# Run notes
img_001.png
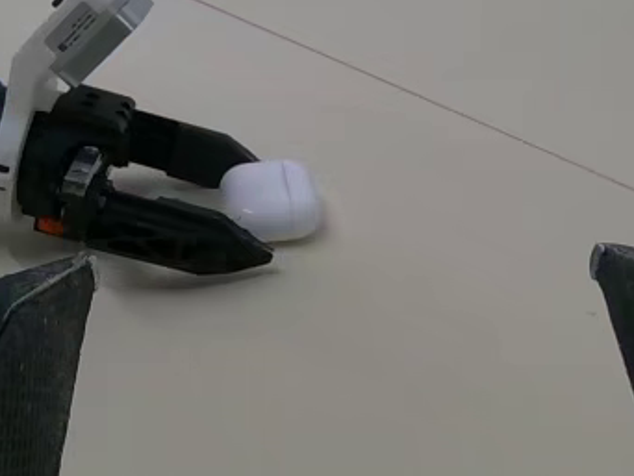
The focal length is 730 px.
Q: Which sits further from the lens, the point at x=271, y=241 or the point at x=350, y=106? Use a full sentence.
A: Measured from the camera, the farther of the point at x=350, y=106 and the point at x=271, y=241 is the point at x=350, y=106.
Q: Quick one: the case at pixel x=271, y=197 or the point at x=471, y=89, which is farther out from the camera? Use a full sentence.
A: As for the point at x=471, y=89 and the case at pixel x=271, y=197, the farther away is the point at x=471, y=89.
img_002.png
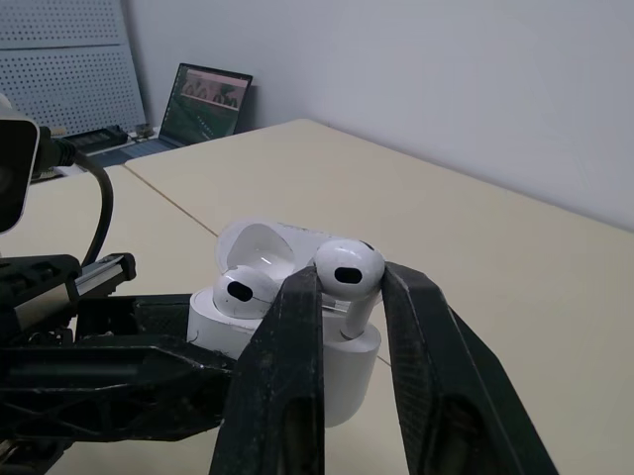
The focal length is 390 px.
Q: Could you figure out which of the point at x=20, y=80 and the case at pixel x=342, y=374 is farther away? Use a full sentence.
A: Between the case at pixel x=342, y=374 and the point at x=20, y=80, the one that lies farther from the camera is the point at x=20, y=80.
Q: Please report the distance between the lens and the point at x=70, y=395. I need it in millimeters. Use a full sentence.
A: The distance from the camera to the point at x=70, y=395 is 87 mm.
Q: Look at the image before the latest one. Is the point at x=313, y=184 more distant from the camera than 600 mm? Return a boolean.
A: False
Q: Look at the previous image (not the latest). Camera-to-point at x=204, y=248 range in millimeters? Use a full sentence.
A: In camera coordinates, the point at x=204, y=248 has a depth of 287 mm.
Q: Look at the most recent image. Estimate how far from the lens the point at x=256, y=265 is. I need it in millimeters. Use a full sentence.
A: The distance between the lens and the point at x=256, y=265 is 114 mm.
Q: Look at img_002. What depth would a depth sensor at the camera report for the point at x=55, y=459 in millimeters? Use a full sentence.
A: The z-distance from the camera to the point at x=55, y=459 is 117 mm.
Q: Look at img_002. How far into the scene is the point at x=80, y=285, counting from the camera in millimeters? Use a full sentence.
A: The point at x=80, y=285 is at a depth of 140 mm.
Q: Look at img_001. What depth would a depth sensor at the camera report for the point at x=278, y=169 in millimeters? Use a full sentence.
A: The camera depth at the point at x=278, y=169 is 329 mm.
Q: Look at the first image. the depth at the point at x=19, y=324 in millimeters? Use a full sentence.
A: The distance from the camera to the point at x=19, y=324 is 76 mm.
